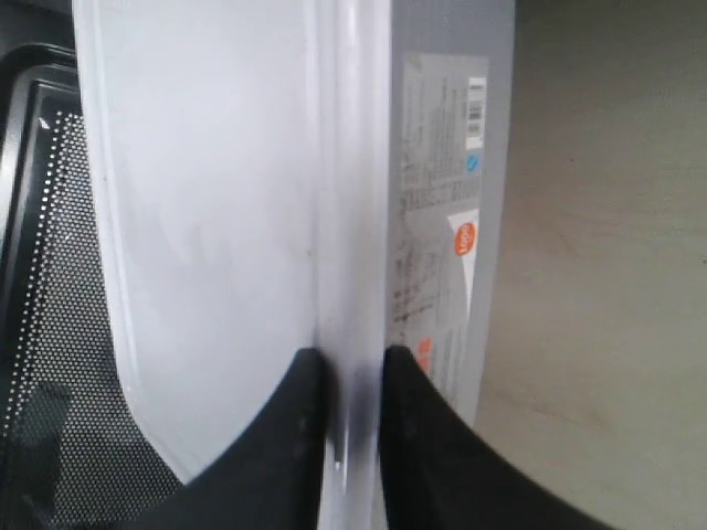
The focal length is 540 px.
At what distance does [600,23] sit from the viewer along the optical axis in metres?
0.214

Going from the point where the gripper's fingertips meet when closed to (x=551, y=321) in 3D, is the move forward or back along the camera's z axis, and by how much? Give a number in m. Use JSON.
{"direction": "forward", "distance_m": 0.093}

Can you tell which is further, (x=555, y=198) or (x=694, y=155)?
(x=555, y=198)

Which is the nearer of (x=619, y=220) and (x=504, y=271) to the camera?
(x=619, y=220)

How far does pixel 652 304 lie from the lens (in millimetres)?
173

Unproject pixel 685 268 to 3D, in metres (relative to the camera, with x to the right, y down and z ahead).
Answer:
(0.100, 0.008, 0.164)

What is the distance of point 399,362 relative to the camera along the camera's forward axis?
4.22 inches

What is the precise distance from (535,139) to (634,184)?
59 millimetres

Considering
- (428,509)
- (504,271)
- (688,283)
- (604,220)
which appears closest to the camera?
(428,509)

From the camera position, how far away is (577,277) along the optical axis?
0.665 feet

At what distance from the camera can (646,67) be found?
0.623ft

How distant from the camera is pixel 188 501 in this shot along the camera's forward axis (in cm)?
6.4

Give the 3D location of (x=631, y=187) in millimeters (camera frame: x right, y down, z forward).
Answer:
(96, -19, 187)

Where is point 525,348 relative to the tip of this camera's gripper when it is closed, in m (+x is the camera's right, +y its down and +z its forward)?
(0.073, 0.012, 0.106)

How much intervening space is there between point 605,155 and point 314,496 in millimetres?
164

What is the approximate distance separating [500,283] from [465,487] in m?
0.182

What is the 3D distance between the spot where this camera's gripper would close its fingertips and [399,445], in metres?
0.034

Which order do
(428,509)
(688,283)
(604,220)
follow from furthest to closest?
(604,220), (688,283), (428,509)

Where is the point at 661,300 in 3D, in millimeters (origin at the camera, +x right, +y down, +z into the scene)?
(96, 18, 170)

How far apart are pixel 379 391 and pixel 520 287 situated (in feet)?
0.466

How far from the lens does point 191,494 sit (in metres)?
0.067

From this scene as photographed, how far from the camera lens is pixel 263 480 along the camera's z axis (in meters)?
0.069

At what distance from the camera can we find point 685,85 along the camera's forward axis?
6.87 inches

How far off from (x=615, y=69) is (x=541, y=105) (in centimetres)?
3.8

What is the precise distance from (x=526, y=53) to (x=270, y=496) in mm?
241
